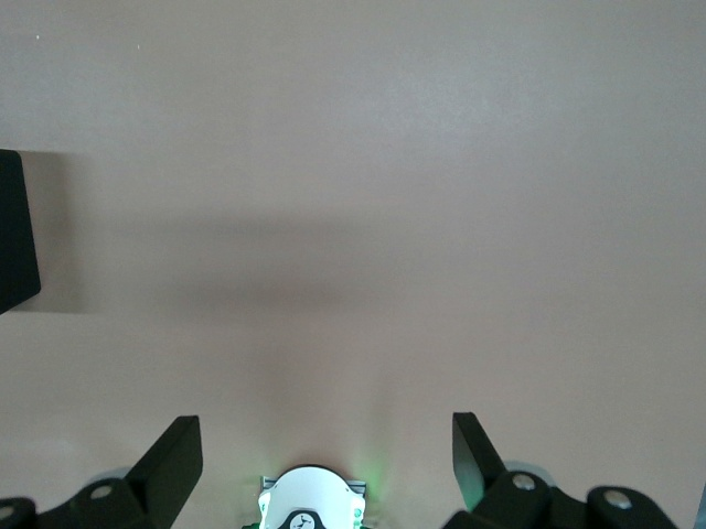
Prompt: What's the front-to-back distance from the spot at pixel (146, 485) to the spot at pixel (316, 33), relative to the camera (inches)? Reply in plain English.
Response: Roughly 17.9 inches.

Prompt: What's the front-to-back distance from the spot at pixel (102, 24) to the spot at pixel (586, 419), relative to the camera (inches)? Reply in plain English.
Response: Roughly 5.0 inches.

Prompt: What's the distance from my viewpoint to the box seen at (13, 231) (inches)? Reply in plain English.
Response: The depth is 23.9 inches.

Prompt: How much distance lies between the spot at pixel (256, 202) and the box seen at (13, 231), point to point (inches)? Reply in plain English.
Response: About 13.7 inches.

Prompt: If I'm looking through this camera, how far away is the spot at pixel (188, 306) (inches)? Reply in plain English.
Response: 26.6 inches from the camera.

Prompt: Estimate the camera's range to the spot at pixel (256, 202). In inches, please. Reply in plain English.
Response: It's roughly 24.8 inches from the lens.

Prompt: Let me check the distance from the spot at pixel (330, 336) to the spot at pixel (316, 33). In inches, please. Reply in plain English.
Response: Somewhere around 17.3 inches.

